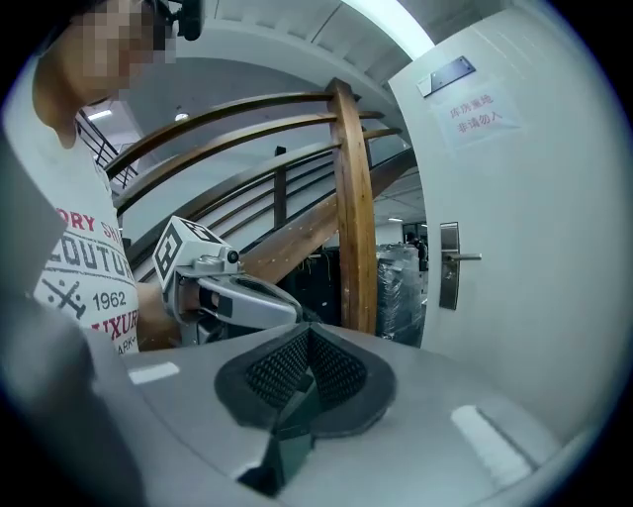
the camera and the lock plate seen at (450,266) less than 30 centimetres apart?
No.
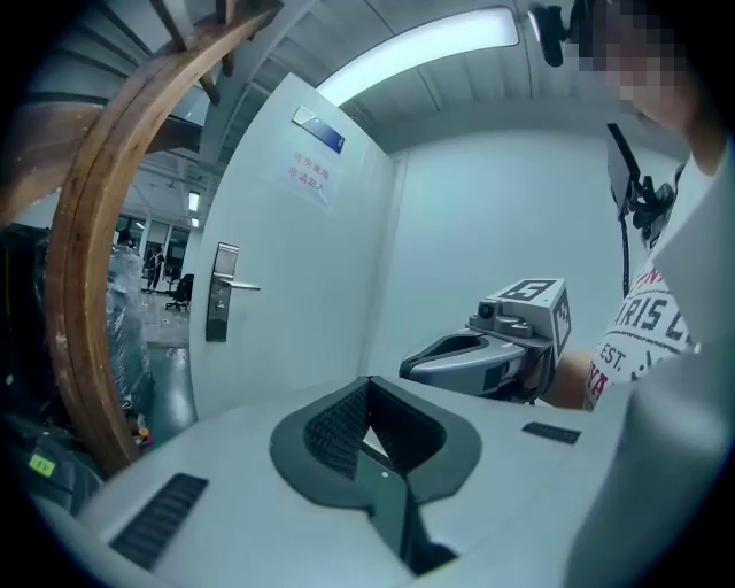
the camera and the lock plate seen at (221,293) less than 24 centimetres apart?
No.
